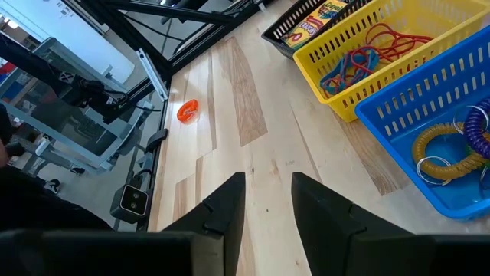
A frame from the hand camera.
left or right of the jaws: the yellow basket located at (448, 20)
right
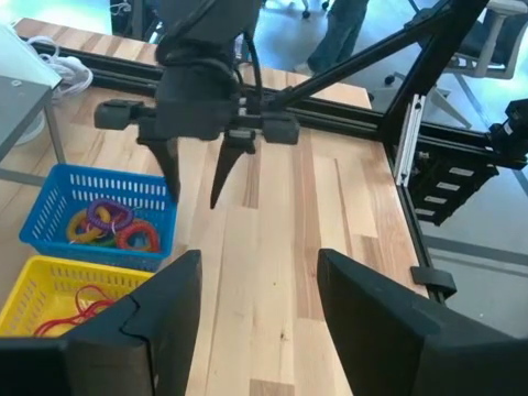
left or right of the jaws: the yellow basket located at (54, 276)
left
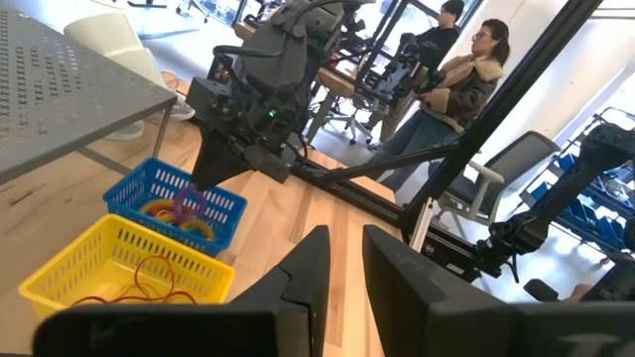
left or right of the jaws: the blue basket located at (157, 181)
left
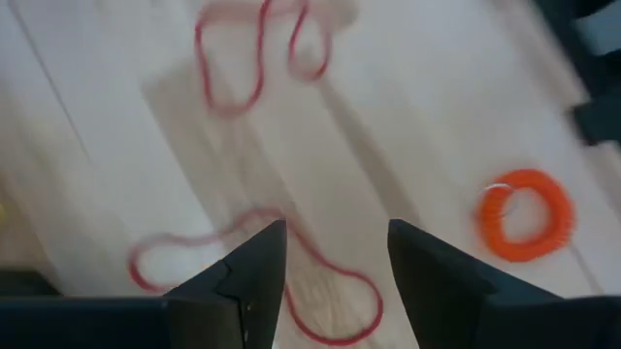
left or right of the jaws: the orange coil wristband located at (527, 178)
right
